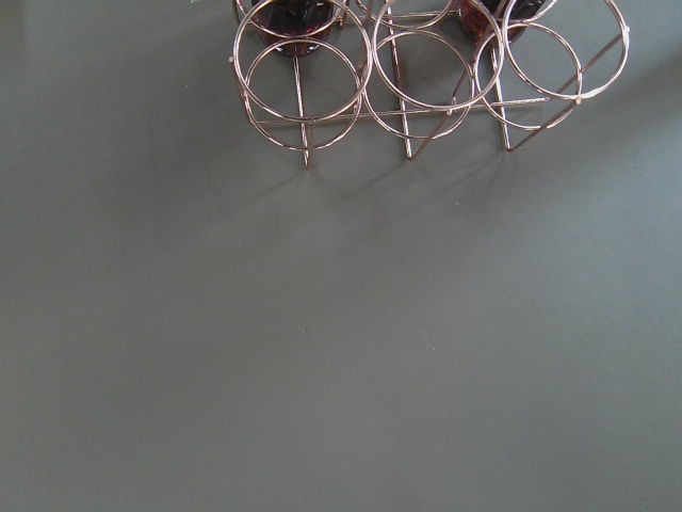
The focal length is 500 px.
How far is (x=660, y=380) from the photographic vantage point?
0.428m

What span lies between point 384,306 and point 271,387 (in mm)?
113

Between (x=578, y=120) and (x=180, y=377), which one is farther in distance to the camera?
(x=578, y=120)

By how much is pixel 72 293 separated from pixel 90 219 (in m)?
0.061

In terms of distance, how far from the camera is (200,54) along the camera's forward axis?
0.424m

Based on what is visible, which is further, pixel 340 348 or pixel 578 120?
pixel 578 120

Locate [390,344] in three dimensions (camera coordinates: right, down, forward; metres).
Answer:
(0.041, 0.071, 0.412)

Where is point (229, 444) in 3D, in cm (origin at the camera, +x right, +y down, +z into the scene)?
(-8.9, 14.7, 39.3)

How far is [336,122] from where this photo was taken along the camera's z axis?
1.405 feet

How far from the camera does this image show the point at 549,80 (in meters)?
0.449

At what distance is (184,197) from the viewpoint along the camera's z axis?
41.0 centimetres

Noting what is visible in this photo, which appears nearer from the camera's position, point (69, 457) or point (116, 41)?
point (69, 457)

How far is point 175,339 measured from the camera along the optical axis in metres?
0.398

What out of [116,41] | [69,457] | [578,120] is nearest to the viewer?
[69,457]

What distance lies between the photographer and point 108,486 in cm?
38.2

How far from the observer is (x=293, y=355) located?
404 mm

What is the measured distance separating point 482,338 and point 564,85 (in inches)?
9.41

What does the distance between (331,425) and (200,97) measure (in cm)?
29.4

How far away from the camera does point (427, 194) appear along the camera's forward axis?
0.428m

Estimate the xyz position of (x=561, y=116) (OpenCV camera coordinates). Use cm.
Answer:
(16.2, -10.5, 36.6)

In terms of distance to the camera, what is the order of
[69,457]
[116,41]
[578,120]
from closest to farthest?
[69,457]
[116,41]
[578,120]

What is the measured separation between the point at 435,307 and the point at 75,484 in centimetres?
31.6

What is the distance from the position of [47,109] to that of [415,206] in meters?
0.317
